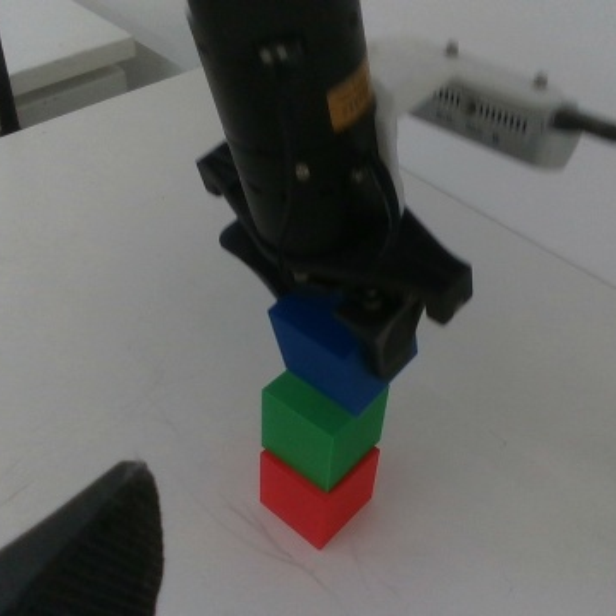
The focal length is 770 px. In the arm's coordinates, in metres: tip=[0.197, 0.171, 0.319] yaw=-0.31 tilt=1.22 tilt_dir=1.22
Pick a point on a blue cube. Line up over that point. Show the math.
Blue cube: pixel (327, 349)
Going straight down, the gripper lands: below the image
Offset right in the image ~ -0.004 m
Offset up in the image ~ 0.188 m
Image right, in the arm's axes = (cos(yaw), sin(yaw)) = (cos(-0.31), sin(-0.31)) = (0.952, -0.305)
Image up, in the arm's axes = (-sin(yaw), cos(yaw)) = (0.305, 0.952)
Move = offset right * image right + offset up * image up = -0.004 * (0.952, -0.305) + 0.188 * (0.305, 0.952) = (0.054, 0.180) m
New position = tip + move = (0.197, 0.171) + (0.054, 0.180) = (0.251, 0.351) m
Length of the move = sqrt(0.054**2 + 0.180**2) = 0.188 m
Lined up before moving (within 0.02 m)? 0.188 >= 0.02, so no
